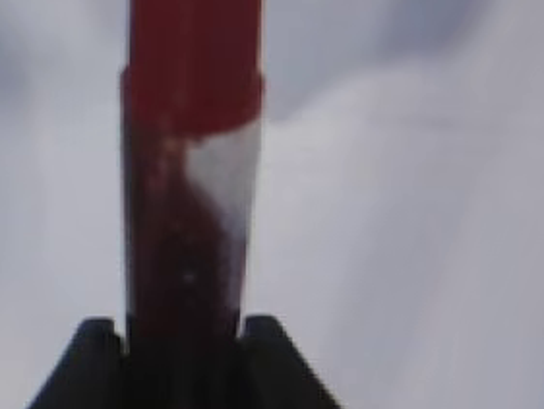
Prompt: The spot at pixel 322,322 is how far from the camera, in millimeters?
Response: About 184 millimeters

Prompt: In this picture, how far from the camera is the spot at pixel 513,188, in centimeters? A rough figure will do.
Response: About 17 centimeters

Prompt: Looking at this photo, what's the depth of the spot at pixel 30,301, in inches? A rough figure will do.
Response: About 7 inches

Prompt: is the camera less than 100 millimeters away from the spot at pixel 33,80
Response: No

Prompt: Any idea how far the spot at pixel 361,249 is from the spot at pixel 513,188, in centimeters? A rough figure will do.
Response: About 3 centimeters

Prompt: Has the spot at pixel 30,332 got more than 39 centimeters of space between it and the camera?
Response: No

